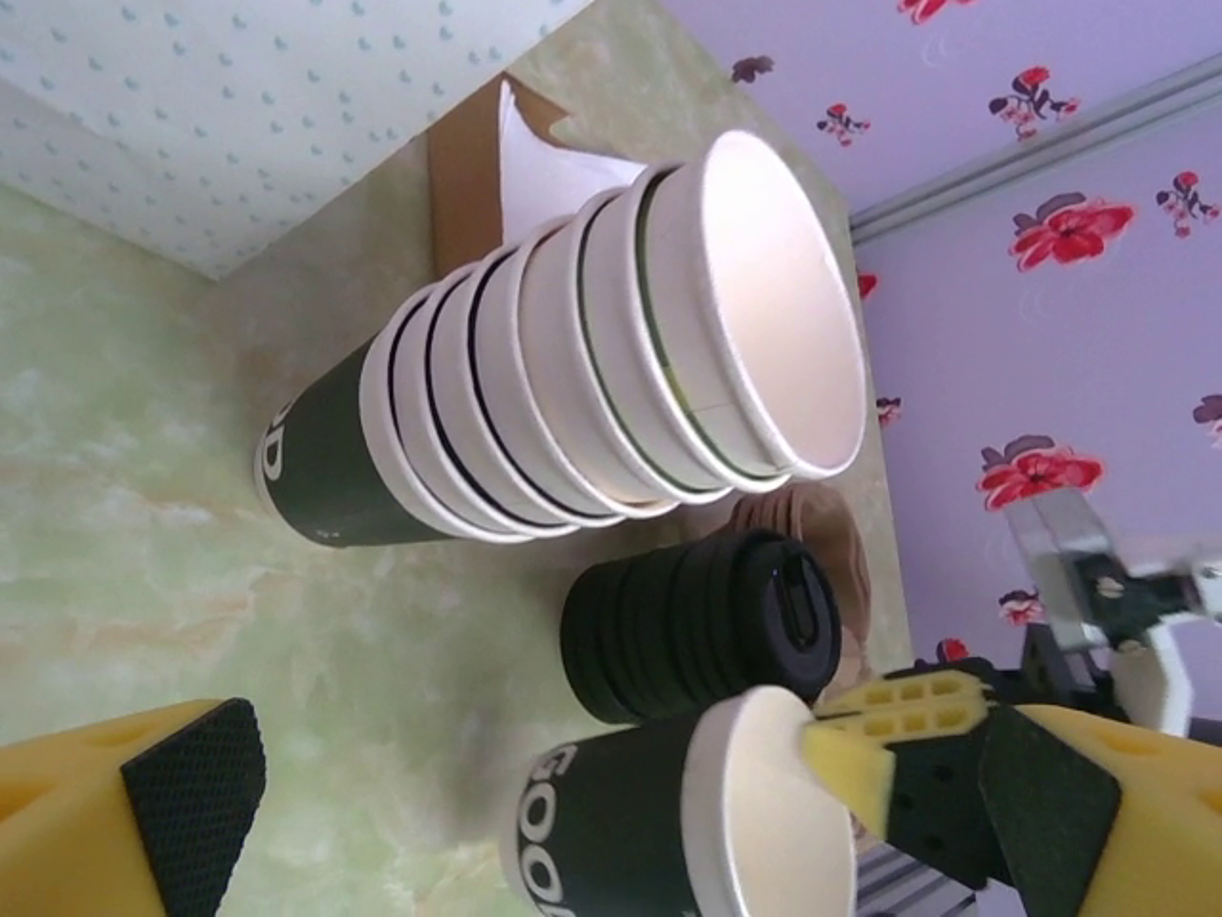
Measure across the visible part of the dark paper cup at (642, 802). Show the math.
Real size ≈ 11.6 cm
Endpoints: (516, 802), (839, 802)
Size in pixels = 839 - 516 = 323 px
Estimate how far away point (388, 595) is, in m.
0.325
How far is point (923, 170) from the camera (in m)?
0.886
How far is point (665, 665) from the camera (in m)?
0.348
